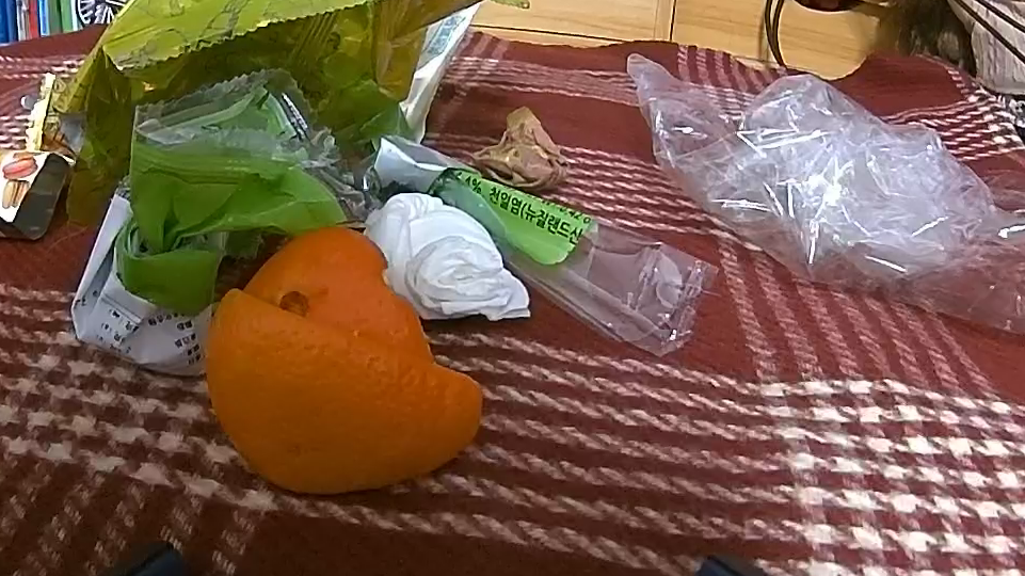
Judged by distance to the camera, the orange peel versus the green label is closer.
The answer for where the green label is vertically in the image relative to the orange peel is up.
The orange peel, when compared with the green label in the photo, sits on the left.
the on-screen vertical direction for getting the orange peel to the white tissue wad is up
